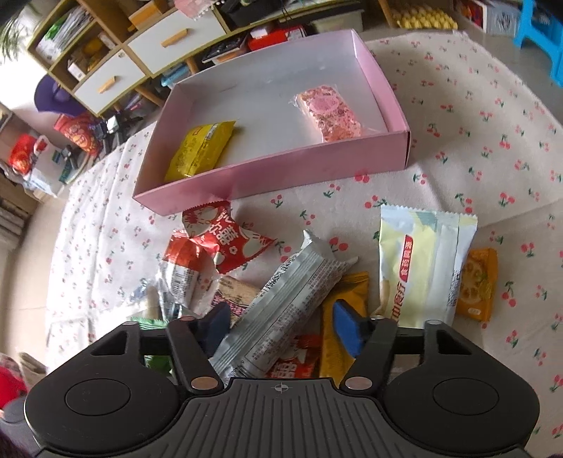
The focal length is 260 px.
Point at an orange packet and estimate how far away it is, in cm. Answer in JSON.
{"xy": [477, 285], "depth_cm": 13.2}
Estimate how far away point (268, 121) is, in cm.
26.3
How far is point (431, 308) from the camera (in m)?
0.131
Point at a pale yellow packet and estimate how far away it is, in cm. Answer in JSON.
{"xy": [422, 261], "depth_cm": 14.2}
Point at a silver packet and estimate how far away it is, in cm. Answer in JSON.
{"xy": [292, 299], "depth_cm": 15.2}
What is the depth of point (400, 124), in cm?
16.7
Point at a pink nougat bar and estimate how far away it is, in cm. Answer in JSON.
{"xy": [329, 113], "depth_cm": 20.4}
